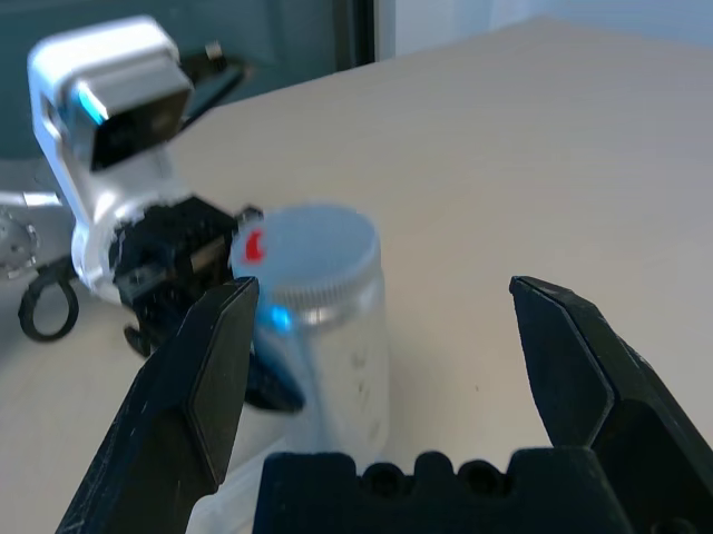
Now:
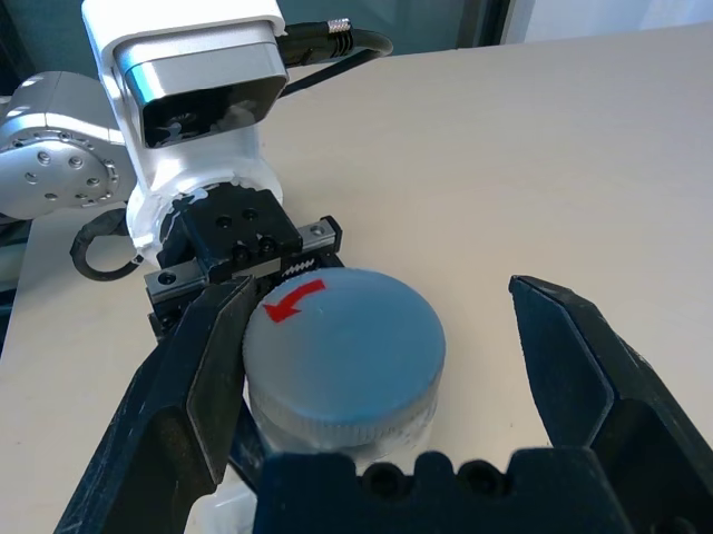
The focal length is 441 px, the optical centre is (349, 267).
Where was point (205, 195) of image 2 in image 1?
[142, 217]
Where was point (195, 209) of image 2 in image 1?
[136, 231]
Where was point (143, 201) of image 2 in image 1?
[87, 236]
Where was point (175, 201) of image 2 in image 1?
[116, 230]
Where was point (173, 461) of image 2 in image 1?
on the gripper
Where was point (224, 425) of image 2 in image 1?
on the gripper
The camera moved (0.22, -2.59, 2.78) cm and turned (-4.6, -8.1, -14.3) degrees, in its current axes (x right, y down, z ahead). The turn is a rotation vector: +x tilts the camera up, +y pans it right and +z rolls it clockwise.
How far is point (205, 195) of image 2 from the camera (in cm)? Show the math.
Match in image 1: (142, 217)
Lens distortion: small
Corrected for the turn = (142, 217) rotated by (4.6, 8.1, 14.3) degrees = (233, 144)
Disparity in y = 144 − 195 = -51 px
Pixels from centre = 144 − 267 = -123 px
Depth = (focal length × move down − pixels from centre × move ahead) / disparity = (441 × (-2.59) − (-123) × 2.78) / (-51) = (-1142.19 − (-341.94)) / (-51) = -800.25 / (-51) = 15.7 cm
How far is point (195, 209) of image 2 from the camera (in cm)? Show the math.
Match in image 1: (136, 231)
Lens distortion: small
Corrected for the turn = (136, 231) rotated by (4.6, 8.1, 14.3) degrees = (224, 156)
Disparity in y = 156 − 209 = -53 px
Pixels from centre = 156 − 267 = -111 px
Depth = (focal length × move down − pixels from centre × move ahead) / disparity = (441 × (-2.59) − (-111) × 2.78) / (-53) = (-1142.19 − (-308.58)) / (-53) = -833.61 / (-53) = 15.7 cm
